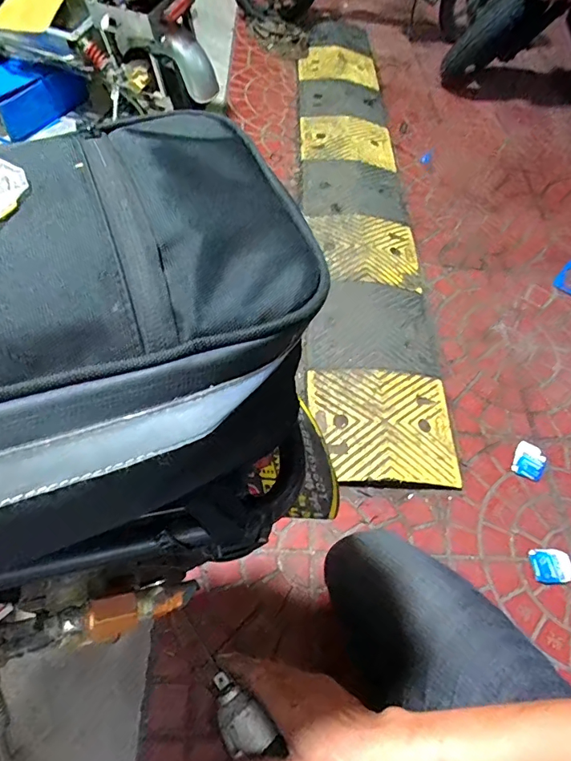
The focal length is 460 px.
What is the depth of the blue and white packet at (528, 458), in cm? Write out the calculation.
Edge pixels: (513, 455), (545, 467)
Actual span ≈ 7.1 cm
Span in pixels = √((545 - 513)² + (467 - 455)²) = 34 px
Depth = focal length · actual span / span in pixels = 460 · 7.1 / 34 = 96.1 cm
